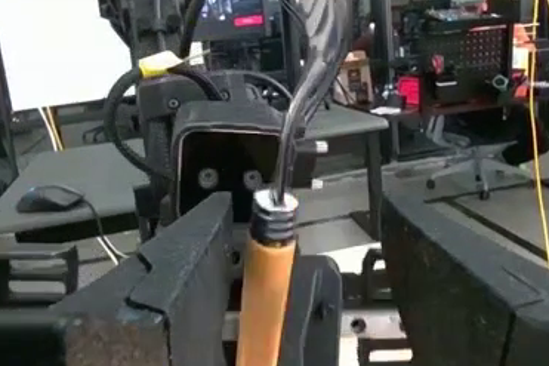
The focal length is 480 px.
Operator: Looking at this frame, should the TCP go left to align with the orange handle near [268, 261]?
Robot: yep
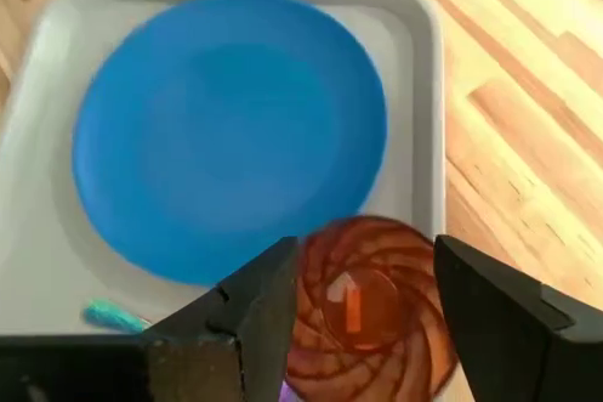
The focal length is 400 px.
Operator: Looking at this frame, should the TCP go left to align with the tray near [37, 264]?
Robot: yep
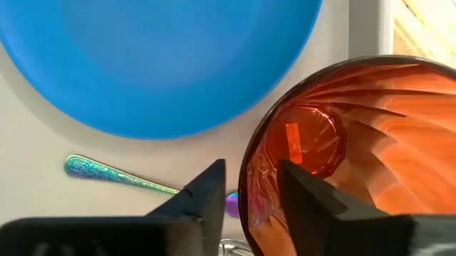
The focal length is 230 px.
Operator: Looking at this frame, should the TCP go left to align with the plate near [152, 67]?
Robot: yep
